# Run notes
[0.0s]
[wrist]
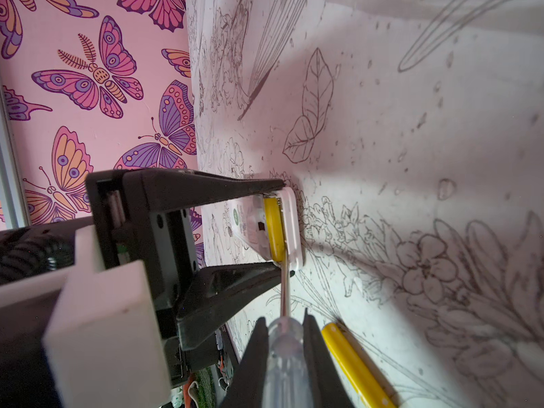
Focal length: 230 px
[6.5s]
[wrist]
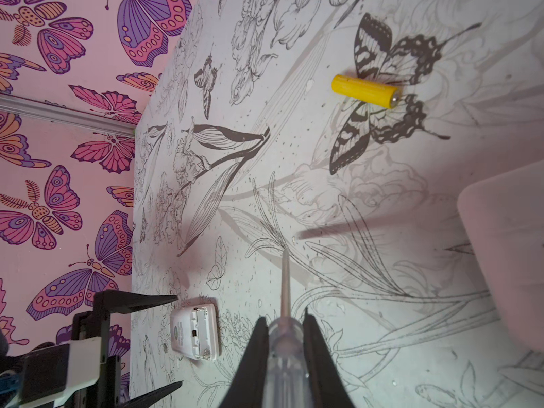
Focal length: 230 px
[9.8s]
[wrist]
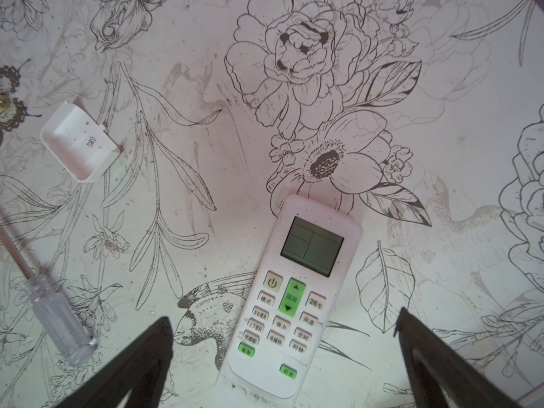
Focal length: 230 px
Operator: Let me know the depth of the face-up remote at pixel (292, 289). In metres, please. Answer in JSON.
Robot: {"result_m": 0.153}
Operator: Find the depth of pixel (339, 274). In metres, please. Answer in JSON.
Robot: {"result_m": 0.148}
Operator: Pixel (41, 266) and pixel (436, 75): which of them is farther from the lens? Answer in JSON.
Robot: {"result": "pixel (41, 266)"}
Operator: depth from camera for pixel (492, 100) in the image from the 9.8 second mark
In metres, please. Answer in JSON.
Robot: {"result_m": 0.145}
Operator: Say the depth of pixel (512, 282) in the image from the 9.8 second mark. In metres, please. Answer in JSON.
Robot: {"result_m": 0.146}
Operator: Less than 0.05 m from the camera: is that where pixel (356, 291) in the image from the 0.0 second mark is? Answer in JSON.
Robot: {"result": false}
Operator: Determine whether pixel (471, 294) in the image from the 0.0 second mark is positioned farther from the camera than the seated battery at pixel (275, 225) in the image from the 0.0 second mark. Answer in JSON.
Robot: {"result": false}
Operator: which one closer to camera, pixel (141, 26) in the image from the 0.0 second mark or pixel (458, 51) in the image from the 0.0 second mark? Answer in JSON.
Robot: {"result": "pixel (458, 51) in the image from the 0.0 second mark"}
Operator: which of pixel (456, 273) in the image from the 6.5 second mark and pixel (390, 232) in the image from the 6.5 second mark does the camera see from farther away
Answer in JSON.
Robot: {"result": "pixel (390, 232) in the image from the 6.5 second mark"}
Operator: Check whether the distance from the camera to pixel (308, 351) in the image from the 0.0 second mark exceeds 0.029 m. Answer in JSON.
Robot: {"result": true}
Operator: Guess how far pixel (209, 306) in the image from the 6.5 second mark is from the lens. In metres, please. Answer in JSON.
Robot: {"result_m": 0.271}
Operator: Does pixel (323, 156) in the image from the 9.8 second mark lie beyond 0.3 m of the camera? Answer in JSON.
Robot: {"result": false}
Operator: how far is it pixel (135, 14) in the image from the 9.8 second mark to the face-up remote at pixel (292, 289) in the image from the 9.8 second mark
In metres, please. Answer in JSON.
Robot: {"result_m": 0.232}
